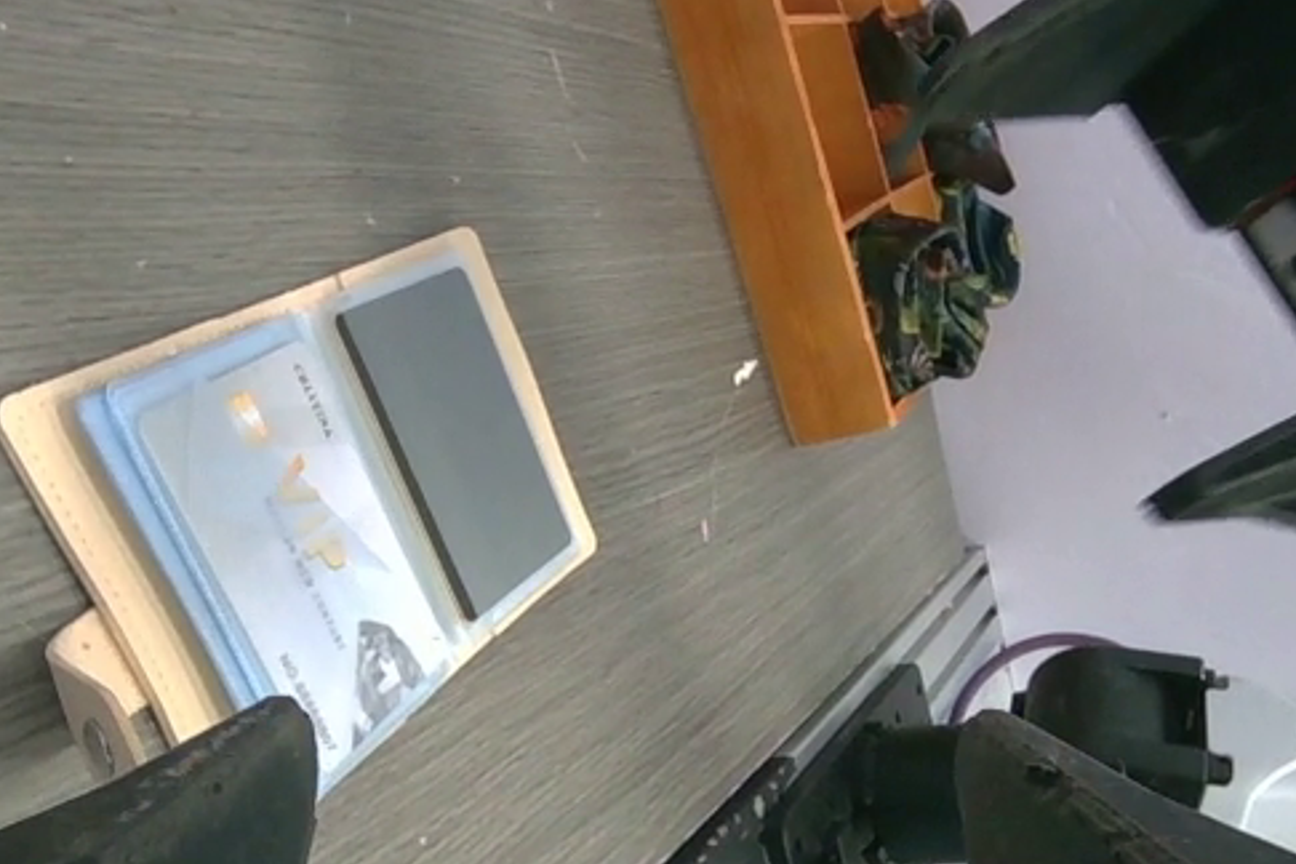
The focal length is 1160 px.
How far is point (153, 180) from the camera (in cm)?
24.6
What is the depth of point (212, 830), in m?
0.113
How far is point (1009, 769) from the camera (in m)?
0.124
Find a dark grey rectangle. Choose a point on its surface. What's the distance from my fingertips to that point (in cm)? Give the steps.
Where the fingertips would meet: pixel (631, 727), depth ~ 14.9 cm
Dark grey rectangle: pixel (420, 340), depth ~ 30.3 cm
Ahead = object depth - fingertip depth = 30.3 - 14.9 = 15.4 cm
Right of the fingertips ~ -5.8 cm
Down from the fingertips ~ -8.3 cm
Distance = sqrt(ahead**2 + right**2 + down**2) = sqrt(15.4**2 + (-5.8)**2 + (-8.3)**2) = 18.4 cm
